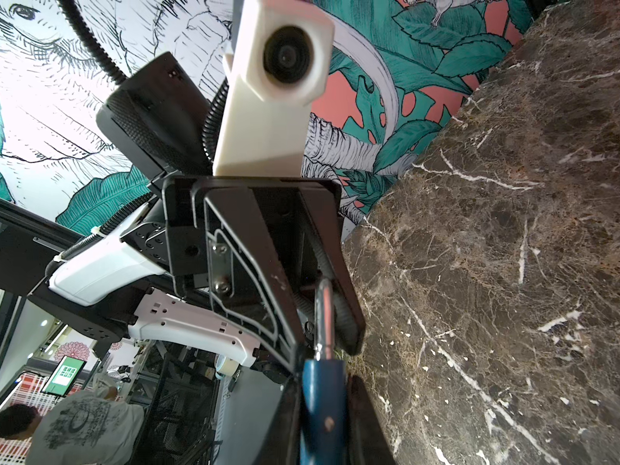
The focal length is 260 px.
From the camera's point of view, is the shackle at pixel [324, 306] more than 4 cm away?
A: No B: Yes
B

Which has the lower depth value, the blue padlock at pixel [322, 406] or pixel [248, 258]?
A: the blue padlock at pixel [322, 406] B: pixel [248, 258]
A

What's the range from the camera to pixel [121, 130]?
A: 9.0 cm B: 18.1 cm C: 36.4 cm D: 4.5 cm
B

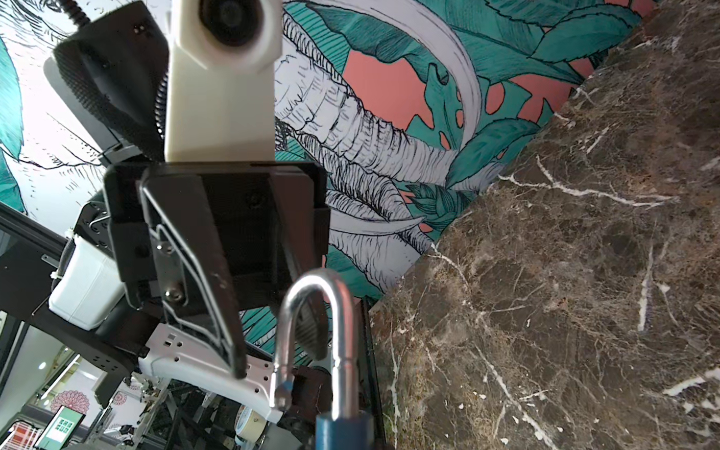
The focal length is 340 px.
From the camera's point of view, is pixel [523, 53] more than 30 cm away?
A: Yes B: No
A

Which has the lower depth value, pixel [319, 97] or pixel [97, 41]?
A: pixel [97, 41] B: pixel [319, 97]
A

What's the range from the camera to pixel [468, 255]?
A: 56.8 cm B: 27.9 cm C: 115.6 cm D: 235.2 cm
A

